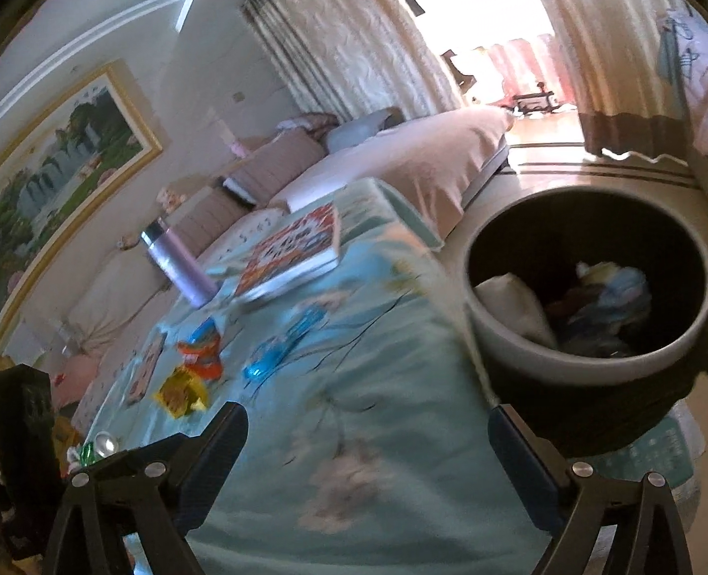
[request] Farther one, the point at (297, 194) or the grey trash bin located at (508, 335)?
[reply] The point at (297, 194)
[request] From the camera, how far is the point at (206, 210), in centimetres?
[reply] Approx. 192.5 cm
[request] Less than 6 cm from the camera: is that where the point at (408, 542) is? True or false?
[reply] False
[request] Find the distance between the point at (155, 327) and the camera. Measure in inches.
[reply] Approx. 24.5 in
